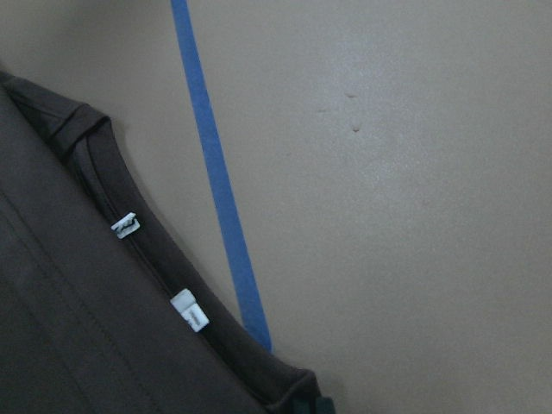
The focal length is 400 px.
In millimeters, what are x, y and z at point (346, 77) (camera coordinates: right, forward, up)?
(37, 215, 69)

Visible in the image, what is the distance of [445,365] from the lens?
15.8 centimetres

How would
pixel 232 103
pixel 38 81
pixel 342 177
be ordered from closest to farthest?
pixel 342 177
pixel 232 103
pixel 38 81

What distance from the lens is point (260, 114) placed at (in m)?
0.212

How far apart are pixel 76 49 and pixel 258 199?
156 mm

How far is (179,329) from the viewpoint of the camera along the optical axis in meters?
0.167

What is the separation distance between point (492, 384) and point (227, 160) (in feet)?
0.496

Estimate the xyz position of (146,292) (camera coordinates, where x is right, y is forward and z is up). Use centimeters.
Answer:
(-5.7, 17.5, -3.8)

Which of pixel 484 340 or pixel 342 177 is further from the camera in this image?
pixel 342 177

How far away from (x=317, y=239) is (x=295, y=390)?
0.210 feet

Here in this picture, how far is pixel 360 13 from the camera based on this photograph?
9.10 inches

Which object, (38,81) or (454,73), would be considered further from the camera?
(38,81)

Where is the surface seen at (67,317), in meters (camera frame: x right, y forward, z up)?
(-0.090, 0.171, -0.048)

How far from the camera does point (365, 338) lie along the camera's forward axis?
164 millimetres

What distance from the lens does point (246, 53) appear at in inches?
9.02

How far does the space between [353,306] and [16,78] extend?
0.234 metres

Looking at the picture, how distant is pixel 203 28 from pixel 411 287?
0.616 ft

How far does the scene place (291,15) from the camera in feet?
0.773

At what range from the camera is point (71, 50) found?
245 mm

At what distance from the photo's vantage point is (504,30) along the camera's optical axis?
0.216m

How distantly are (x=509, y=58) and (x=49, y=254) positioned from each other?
248 mm

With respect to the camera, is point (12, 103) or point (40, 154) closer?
point (40, 154)

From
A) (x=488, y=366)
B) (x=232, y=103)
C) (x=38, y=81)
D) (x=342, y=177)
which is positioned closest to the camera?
(x=488, y=366)
